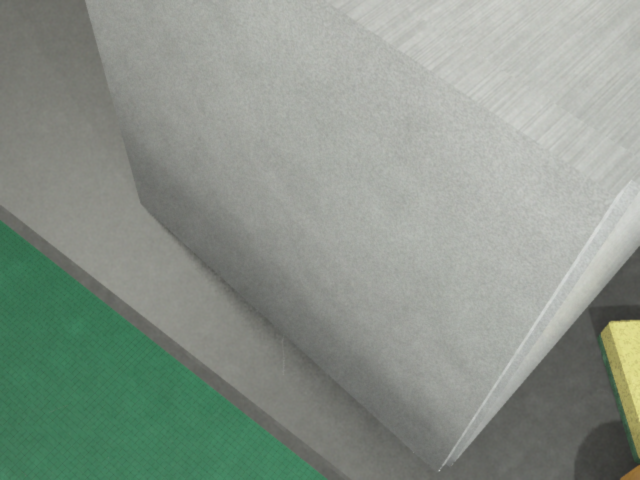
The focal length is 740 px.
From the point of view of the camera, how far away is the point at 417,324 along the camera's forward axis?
346mm

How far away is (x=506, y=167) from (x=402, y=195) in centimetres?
6.0

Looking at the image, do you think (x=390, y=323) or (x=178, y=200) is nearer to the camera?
(x=390, y=323)

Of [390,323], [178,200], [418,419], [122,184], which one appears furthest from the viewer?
[122,184]

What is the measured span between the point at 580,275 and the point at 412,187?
68mm

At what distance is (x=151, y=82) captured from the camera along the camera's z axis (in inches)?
15.51

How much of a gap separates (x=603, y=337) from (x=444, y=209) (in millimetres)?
272

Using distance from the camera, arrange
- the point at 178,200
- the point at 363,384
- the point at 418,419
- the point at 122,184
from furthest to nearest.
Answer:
the point at 122,184, the point at 178,200, the point at 363,384, the point at 418,419

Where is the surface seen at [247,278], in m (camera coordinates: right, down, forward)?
(-0.047, 0.025, 0.477)

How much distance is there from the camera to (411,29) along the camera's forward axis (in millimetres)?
242

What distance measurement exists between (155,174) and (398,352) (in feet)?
0.672

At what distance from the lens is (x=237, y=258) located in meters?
0.467

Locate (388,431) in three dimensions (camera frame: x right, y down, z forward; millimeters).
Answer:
(43, 119, 461)

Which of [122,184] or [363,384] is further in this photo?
[122,184]

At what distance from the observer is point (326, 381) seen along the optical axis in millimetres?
477

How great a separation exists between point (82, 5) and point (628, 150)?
56.4 centimetres

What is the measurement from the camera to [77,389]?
124.2 centimetres

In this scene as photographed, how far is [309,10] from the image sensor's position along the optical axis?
0.845 ft

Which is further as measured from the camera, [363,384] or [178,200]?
[178,200]

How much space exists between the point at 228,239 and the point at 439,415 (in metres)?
0.166

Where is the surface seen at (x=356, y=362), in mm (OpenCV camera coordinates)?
(21, 71, 431)

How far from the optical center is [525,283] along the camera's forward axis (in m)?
0.265

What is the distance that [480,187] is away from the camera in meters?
0.250
